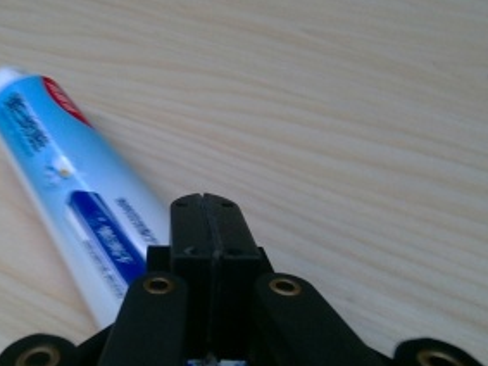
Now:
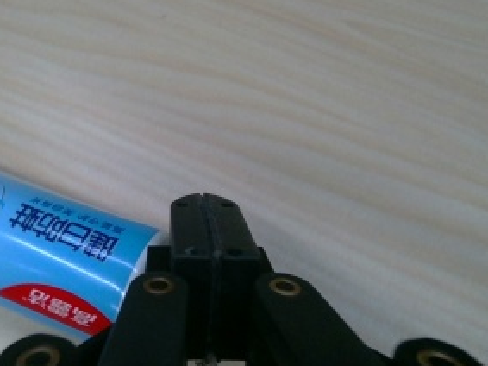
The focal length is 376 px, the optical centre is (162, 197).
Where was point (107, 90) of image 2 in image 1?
[115, 86]
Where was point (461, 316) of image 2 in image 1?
[408, 228]
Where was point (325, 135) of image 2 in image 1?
[291, 108]
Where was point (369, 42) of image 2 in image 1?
[322, 42]
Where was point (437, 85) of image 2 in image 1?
[377, 69]
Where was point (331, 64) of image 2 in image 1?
[293, 59]
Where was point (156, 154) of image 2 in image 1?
[156, 129]
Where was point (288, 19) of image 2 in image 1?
[257, 30]
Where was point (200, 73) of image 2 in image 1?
[189, 70]
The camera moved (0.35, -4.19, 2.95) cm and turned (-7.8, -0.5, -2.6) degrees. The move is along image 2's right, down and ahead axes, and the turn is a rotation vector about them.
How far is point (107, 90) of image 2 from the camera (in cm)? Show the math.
In image 1: (115, 86)
Lens distortion: small
Without the rotation = (115, 86) rotated by (7.8, 0.5, 2.6) degrees = (123, 26)
Disparity in y = 26 - 90 = -64 px
Pixels from centre = 26 - 197 = -171 px
Depth = (focal length × move down - pixels from centre × move ahead) / disparity = (376 × (-4.19) - (-171) × 2.95) / (-64) = (-1575.44 - (-504.45)) / (-64) = -1070.99 / (-64) = 16.7 cm
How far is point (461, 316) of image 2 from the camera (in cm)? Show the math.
In image 1: (408, 228)
Lens distortion: small
Without the rotation = (408, 228) rotated by (7.8, 0.5, 2.6) degrees = (411, 188)
Disparity in y = 188 - 316 = -128 px
Pixels from centre = 188 - 197 = -9 px
Depth = (focal length × move down - pixels from centre × move ahead) / disparity = (376 × (-4.19) - (-9) × 2.95) / (-128) = (-1575.44 - (-26.55)) / (-128) = -1548.89 / (-128) = 12.1 cm
